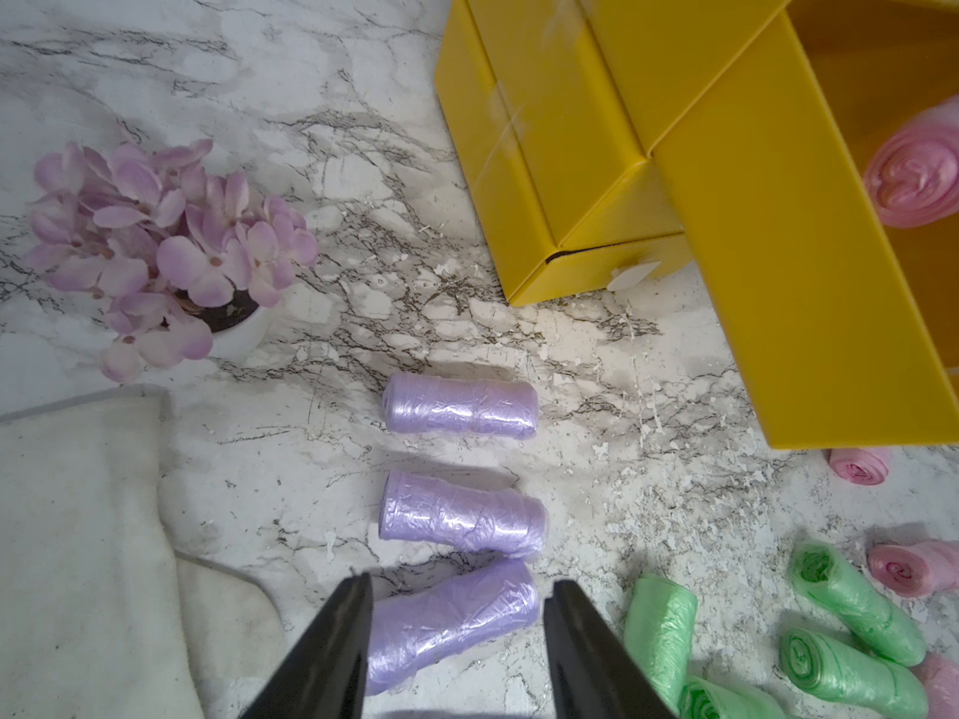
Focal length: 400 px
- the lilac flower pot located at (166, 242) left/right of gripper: Left
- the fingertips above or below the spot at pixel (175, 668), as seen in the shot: Above
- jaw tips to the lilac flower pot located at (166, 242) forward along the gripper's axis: 9.1 cm
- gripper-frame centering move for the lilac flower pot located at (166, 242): 10.7 cm to the left, 5.9 cm up
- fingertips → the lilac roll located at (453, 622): 14.8 cm
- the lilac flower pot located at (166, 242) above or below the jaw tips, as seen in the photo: Above
